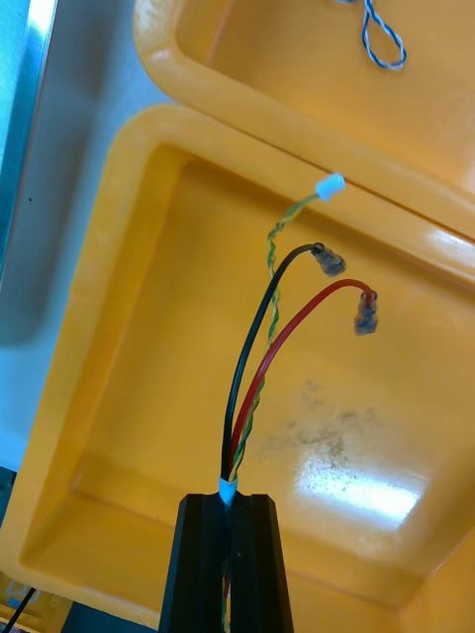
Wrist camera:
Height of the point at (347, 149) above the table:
2.5 inches
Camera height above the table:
9.1 inches
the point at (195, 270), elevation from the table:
0.0 inches
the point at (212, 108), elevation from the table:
2.6 inches
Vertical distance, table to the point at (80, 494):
0.0 inches
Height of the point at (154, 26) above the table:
2.7 inches
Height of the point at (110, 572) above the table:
1.9 inches
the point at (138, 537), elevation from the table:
0.7 inches
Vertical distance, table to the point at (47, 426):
2.6 inches
